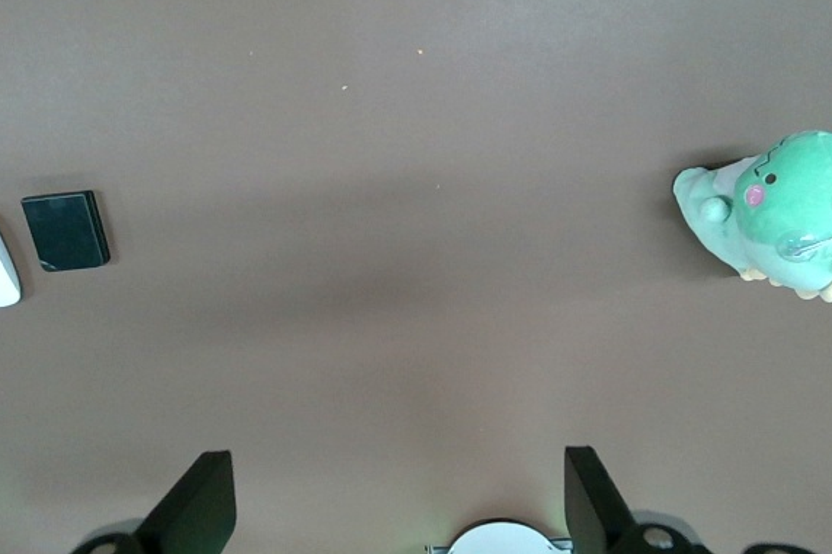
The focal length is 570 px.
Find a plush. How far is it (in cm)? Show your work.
Position in the image: (797, 215)
Edge pixels: (768, 151), (815, 295)
Size in the image = √((815 - 768)² + (295 - 151)²) = 151 px
Real size ≈ 12.0 cm
Depth = focal length · real size / size in the image = 570 · 12.0 / 151 = 45.3 cm
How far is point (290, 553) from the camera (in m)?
0.737
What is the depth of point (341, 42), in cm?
55.3
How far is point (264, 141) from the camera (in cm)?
58.4
